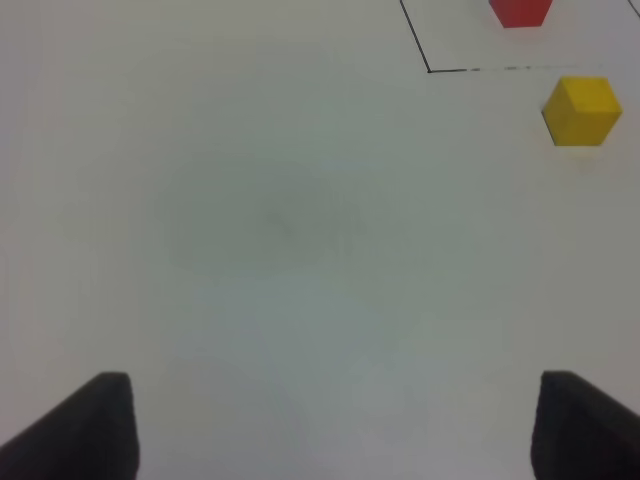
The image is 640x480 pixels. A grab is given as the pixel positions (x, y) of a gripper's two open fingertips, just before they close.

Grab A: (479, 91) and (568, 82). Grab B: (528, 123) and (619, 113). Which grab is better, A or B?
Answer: B

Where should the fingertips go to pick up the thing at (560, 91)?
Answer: [[525, 99], [626, 145]]

